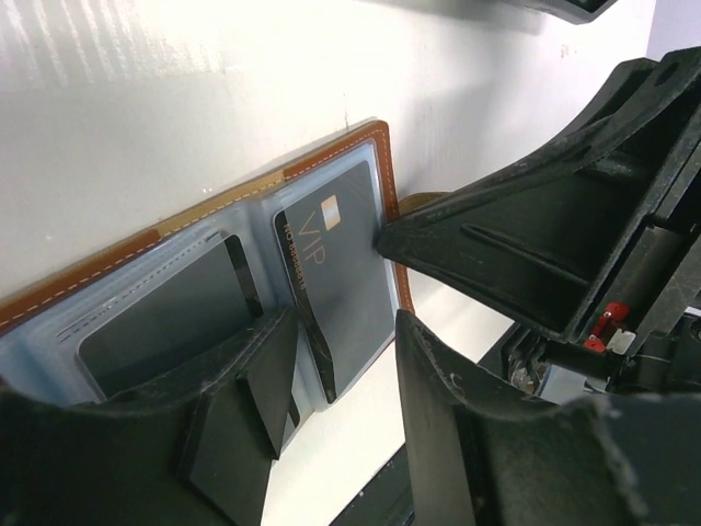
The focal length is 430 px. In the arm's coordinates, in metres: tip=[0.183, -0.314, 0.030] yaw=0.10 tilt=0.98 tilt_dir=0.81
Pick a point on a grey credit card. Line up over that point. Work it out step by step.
Grey credit card: at (326, 230)
Going straight down, the gripper lands at: (310, 301)
Error right in the image ≈ 0.009 m
Error up in the image ≈ 0.025 m
Image right, in the arm's axes = (cos(yaw), sin(yaw)) = (cos(0.10), sin(0.10)) = (0.995, 0.100)
Image up, in the arm's axes = (-sin(yaw), cos(yaw)) = (-0.100, 0.995)
Move = error right × image right + error up × image up = 0.009 × (0.995, 0.100) + 0.025 × (-0.100, 0.995) = (0.006, 0.026) m
Goal = tip + move = (0.183, -0.314) + (0.006, 0.026) = (0.189, -0.288) m
Distance to move = √(0.006² + 0.026²) = 0.027 m
Lined up to begin with (within 0.02 m)? 0.027 ≥ 0.02, so no
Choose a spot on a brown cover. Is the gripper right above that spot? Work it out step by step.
Brown cover: at (25, 304)
Going straight down, the gripper lands at: (310, 301)
Error right in the image ≈ -0.083 m
Error up in the image ≈ 0.023 m
Image right, in the arm's axes = (cos(yaw), sin(yaw)) = (cos(0.10), sin(0.10)) = (0.995, 0.100)
Image up, in the arm's axes = (-sin(yaw), cos(yaw)) = (-0.100, 0.995)
Move = error right × image right + error up × image up = -0.083 × (0.995, 0.100) + 0.023 × (-0.100, 0.995) = (-0.085, 0.015) m
Goal = tip + move = (0.183, -0.314) + (-0.085, 0.015) = (0.098, -0.299) m
Distance to move = √((-0.085)² + 0.015²) = 0.086 m
Lined up (within 0.02 m)? 0.086 ≥ 0.02, so no
